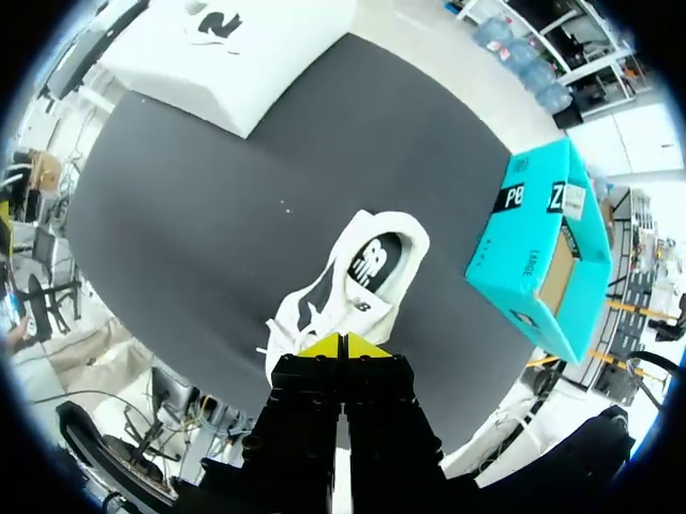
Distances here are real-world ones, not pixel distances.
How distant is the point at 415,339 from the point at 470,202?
247 millimetres

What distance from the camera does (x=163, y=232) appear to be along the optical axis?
267 mm

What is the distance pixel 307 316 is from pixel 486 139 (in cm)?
44.9

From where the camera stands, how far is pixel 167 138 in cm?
25.4

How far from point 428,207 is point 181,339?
0.447 metres

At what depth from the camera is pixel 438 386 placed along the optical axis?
0.353 metres

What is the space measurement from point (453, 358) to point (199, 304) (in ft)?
1.445

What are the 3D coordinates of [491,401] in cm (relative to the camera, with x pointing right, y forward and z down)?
(37.4, 38.8, 37.7)

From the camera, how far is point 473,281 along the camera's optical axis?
323 millimetres

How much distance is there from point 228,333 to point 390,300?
23.7 cm

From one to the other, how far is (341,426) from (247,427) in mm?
798

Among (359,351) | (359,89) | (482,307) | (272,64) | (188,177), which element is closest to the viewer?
(359,351)

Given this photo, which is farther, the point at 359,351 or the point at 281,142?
the point at 281,142

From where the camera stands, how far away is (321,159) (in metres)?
0.297

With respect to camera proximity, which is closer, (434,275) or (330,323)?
(330,323)

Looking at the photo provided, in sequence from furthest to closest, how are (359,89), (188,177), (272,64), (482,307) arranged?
(482,307) → (359,89) → (188,177) → (272,64)

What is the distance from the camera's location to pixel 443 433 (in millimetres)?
371

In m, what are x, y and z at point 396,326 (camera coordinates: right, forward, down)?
(0.081, 0.329, 0.114)

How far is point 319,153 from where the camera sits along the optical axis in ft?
0.970

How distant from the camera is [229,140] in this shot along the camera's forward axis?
27.4cm

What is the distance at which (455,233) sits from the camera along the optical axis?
1.101ft

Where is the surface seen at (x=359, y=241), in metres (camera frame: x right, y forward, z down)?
(0.016, 0.230, -0.011)

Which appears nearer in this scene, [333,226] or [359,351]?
[359,351]
